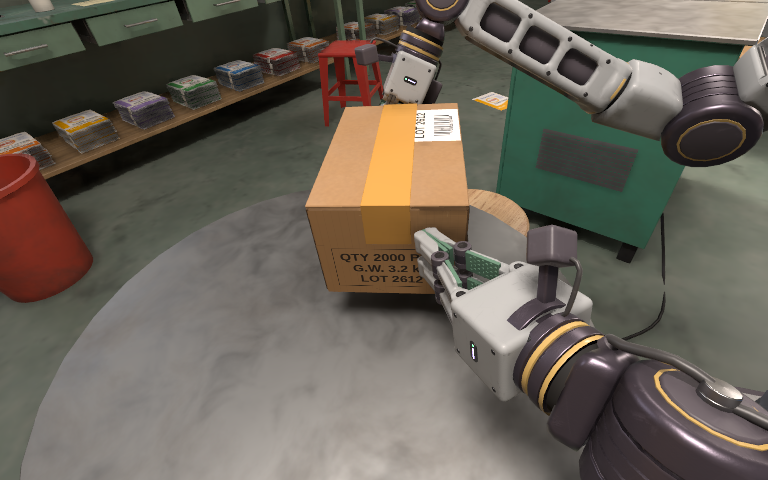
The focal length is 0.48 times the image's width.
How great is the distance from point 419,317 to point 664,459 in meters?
0.325

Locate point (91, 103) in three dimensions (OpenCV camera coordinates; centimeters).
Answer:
(-189.0, -88.2, 247.3)

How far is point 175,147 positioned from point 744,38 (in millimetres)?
2771

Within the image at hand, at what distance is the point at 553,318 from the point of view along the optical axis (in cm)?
24.7

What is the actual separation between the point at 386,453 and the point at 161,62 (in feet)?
10.352

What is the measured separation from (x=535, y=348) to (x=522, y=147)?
4.391 feet

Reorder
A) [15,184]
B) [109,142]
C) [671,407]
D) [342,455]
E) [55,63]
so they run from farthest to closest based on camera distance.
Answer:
1. [55,63]
2. [109,142]
3. [15,184]
4. [342,455]
5. [671,407]

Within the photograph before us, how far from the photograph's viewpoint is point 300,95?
308.9 centimetres

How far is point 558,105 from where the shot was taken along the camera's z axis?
127.2cm

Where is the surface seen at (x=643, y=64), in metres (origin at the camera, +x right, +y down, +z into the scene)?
(0.351, -0.237, 0.517)

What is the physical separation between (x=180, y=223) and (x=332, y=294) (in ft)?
5.399

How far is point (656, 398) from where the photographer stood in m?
0.180

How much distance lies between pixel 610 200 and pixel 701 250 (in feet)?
1.571

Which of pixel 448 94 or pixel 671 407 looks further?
pixel 448 94

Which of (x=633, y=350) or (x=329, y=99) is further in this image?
(x=329, y=99)

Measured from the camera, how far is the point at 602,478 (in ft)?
0.645

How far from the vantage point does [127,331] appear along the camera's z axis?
0.505 meters

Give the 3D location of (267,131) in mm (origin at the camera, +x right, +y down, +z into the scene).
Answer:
(-795, -741, 2612)

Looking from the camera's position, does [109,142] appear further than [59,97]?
No

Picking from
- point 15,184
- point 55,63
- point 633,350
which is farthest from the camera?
point 55,63

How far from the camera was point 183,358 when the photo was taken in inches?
18.36

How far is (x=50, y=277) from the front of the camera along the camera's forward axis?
1520 millimetres

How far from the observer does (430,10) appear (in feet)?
1.611
